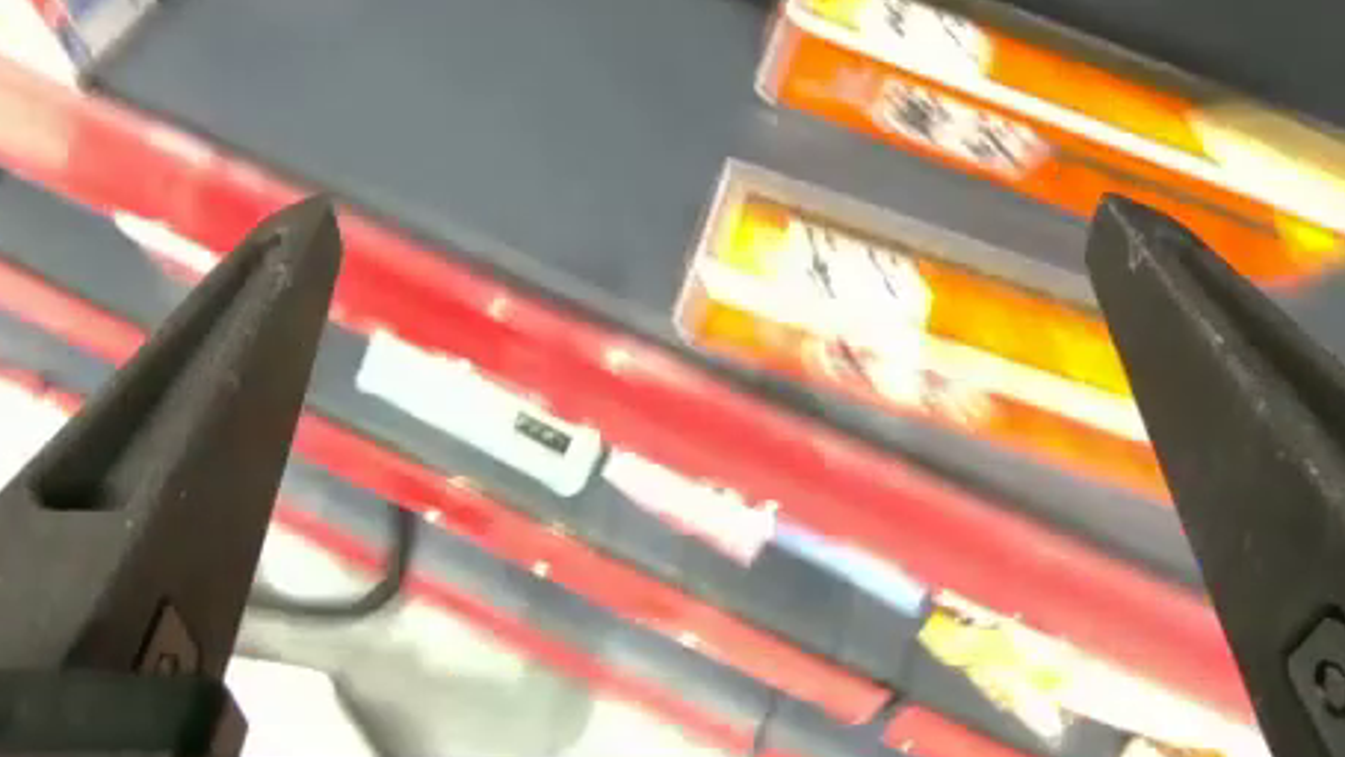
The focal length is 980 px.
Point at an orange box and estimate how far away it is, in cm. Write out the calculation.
Location: (849, 297)
Endpoints: (916, 414), (974, 240)
Span in the image = √((974 − 916)² + (414 − 240)²) = 183 px
Real span ≈ 5.2 cm
Distance = focal length × real span / span in the image = 980 × 5.2 / 183 = 27.8 cm
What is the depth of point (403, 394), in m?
0.69
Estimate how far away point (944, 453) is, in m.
0.29
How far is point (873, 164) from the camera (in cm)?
32.9
